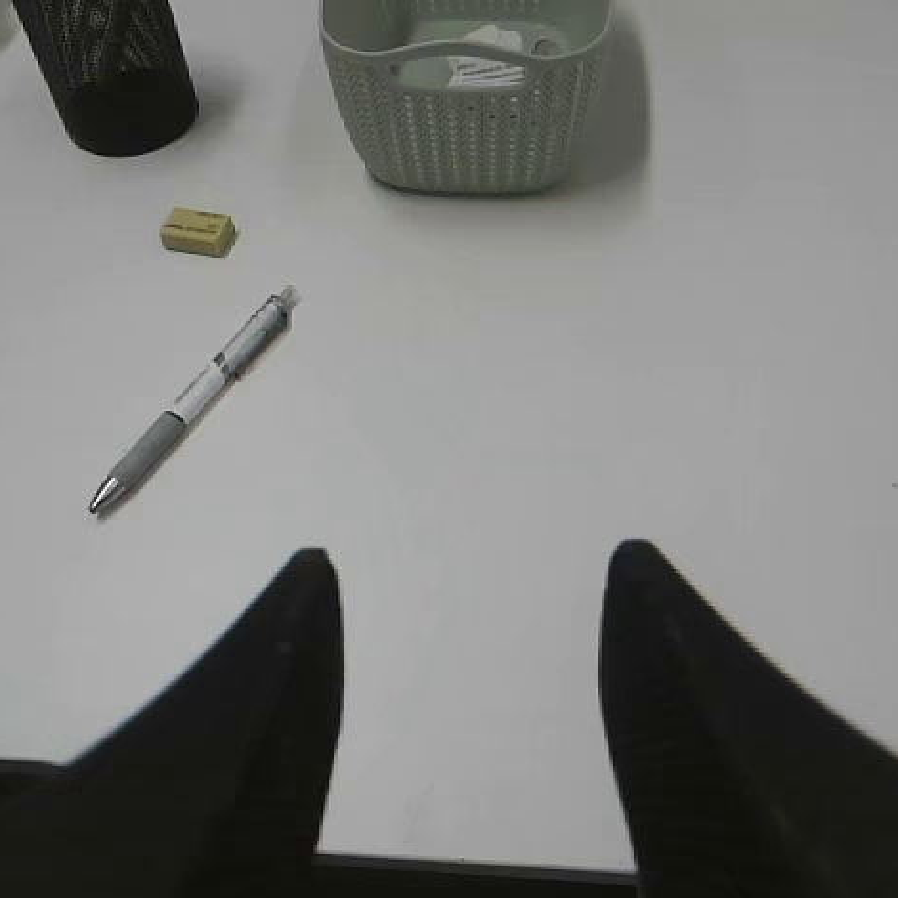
**Question:** Fingertips to the basket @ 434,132, what's the distance in millimeters? Number only.
**Answer:** 401

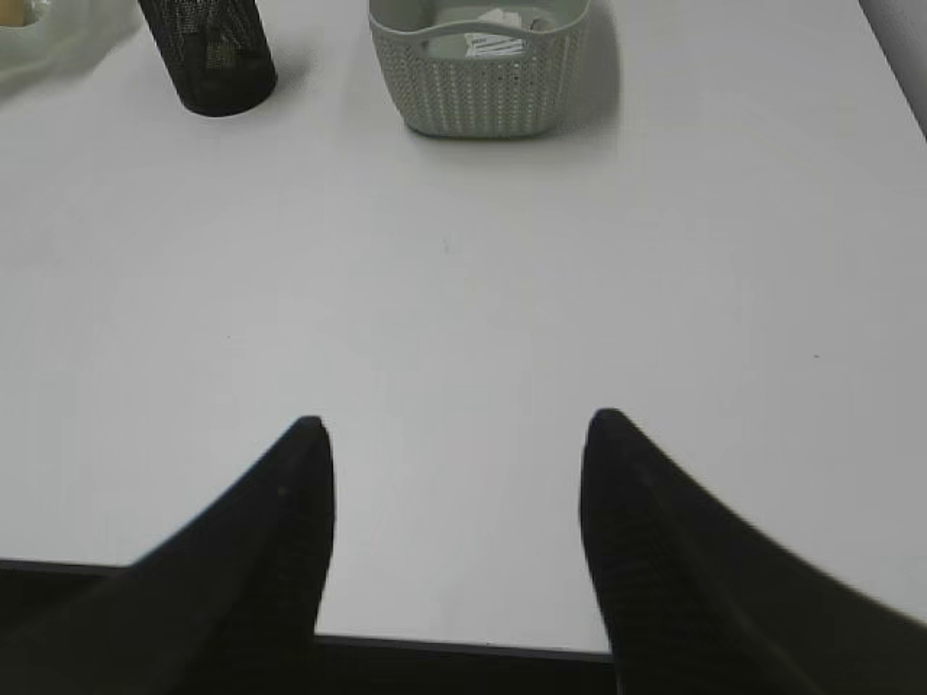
**Question:** Fingertips to the basket @ 449,94, what's the distance in millimeters? Number only.
**Answer:** 404

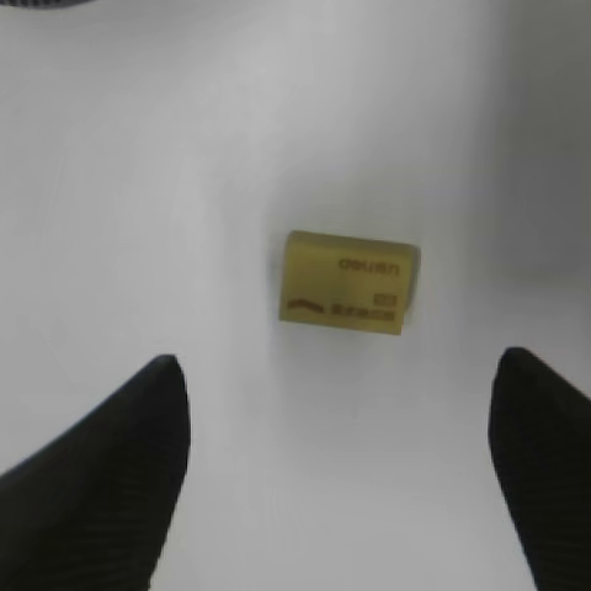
**Question:** Fingertips to the small yellow eraser, what's the distance in millimeters? Number only.
**Answer:** 36

